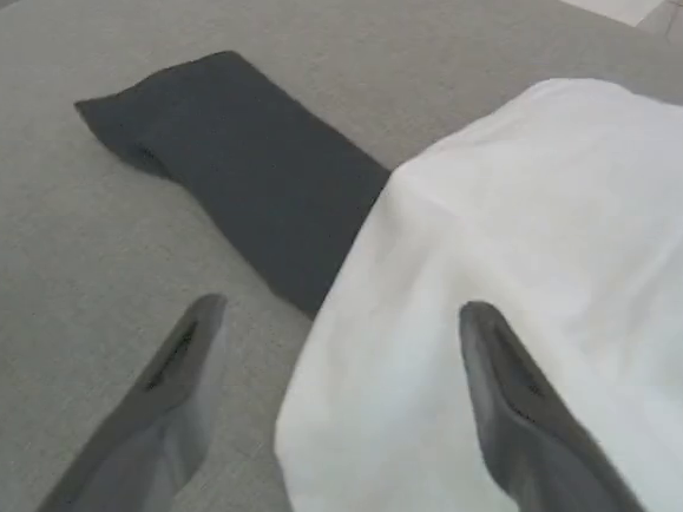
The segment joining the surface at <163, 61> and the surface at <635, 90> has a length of 28 cm.
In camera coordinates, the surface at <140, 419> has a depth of 8 cm.
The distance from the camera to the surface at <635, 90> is 32 cm.
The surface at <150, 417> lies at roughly 8 cm from the camera.
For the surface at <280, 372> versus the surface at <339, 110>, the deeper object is the surface at <339, 110>.
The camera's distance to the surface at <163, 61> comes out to 36 cm.
